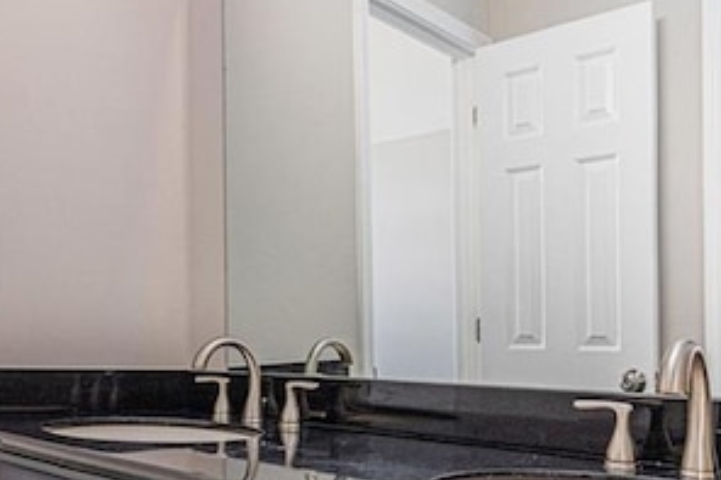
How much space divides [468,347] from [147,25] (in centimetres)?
120

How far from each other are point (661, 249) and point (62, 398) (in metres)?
1.29

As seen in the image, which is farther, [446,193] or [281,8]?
[281,8]

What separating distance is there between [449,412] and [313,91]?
33.0 inches

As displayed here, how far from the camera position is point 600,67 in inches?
57.0

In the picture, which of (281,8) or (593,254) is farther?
(281,8)

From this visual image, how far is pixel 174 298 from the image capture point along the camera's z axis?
219 cm

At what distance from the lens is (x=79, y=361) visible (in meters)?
1.95

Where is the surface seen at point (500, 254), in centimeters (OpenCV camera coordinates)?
(25, 3, 155)

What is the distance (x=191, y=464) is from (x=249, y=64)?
4.00ft

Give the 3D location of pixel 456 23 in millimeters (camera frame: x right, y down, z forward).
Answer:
(180, -401, 1665)

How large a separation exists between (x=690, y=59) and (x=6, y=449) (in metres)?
1.27

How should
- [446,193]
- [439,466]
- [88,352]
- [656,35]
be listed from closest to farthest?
[439,466]
[656,35]
[446,193]
[88,352]

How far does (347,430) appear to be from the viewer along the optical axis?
1.68 metres

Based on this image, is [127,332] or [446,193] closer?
[446,193]

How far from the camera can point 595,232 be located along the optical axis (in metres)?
1.42

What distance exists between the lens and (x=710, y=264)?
1.28 meters

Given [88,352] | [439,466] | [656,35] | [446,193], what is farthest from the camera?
[88,352]

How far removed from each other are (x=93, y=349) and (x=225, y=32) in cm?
83

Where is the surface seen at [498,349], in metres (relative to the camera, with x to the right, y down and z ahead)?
(0.25, 0.20, 1.52)

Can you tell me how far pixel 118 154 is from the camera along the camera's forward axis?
6.83 ft

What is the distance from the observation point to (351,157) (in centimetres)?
187

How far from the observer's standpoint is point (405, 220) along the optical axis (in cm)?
173
